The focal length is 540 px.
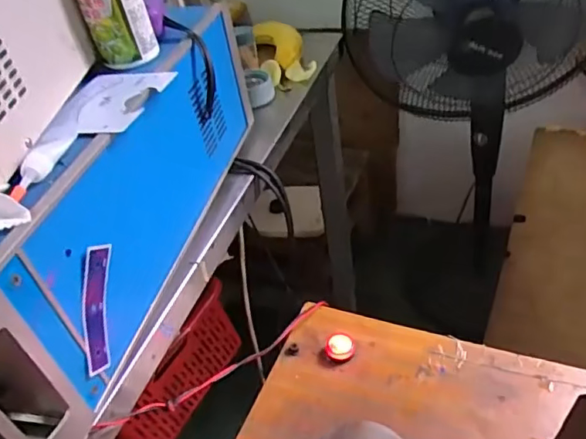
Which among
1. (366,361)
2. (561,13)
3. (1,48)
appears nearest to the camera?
(1,48)

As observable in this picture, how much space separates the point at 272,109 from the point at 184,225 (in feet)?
0.952

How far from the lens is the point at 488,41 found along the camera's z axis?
83.7cm

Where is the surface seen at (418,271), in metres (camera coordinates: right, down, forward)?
(0.386, 0.159, 1.624)

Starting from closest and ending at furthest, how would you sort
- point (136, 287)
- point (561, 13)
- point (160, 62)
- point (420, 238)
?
1. point (136, 287)
2. point (160, 62)
3. point (561, 13)
4. point (420, 238)

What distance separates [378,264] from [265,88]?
1.055 meters

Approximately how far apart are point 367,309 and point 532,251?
2.386 feet

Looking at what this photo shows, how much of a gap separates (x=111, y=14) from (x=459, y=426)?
18.25 inches

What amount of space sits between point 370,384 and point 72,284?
0.967ft

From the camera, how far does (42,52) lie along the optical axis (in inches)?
15.96

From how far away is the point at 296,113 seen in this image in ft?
2.361

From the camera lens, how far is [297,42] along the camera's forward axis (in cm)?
82.9

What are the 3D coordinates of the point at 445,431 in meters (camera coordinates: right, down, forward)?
(0.138, 0.191, 0.471)

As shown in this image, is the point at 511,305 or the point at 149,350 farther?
the point at 511,305

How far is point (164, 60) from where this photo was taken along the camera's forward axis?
19.26 inches

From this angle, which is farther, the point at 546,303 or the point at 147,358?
the point at 546,303

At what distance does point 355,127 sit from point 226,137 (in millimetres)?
936

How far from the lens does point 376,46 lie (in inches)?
35.75

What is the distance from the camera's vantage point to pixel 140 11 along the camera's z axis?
0.471 meters

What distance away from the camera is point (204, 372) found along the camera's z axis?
1044 millimetres

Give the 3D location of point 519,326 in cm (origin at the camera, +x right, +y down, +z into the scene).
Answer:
(48.5, 22.9, 111.8)

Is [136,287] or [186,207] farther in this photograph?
[186,207]

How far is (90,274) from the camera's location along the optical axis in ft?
1.209
